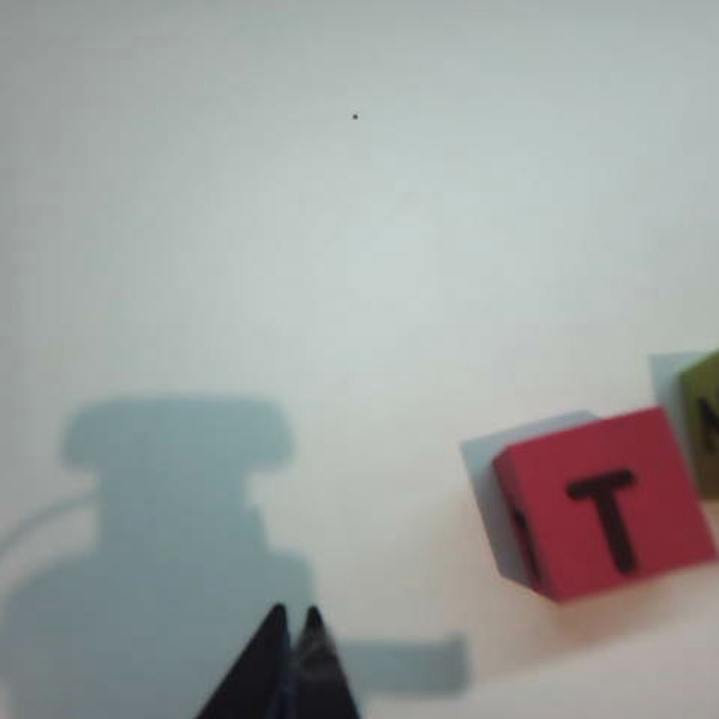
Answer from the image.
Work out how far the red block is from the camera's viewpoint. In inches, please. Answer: 8.4 inches
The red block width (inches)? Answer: 2.4 inches
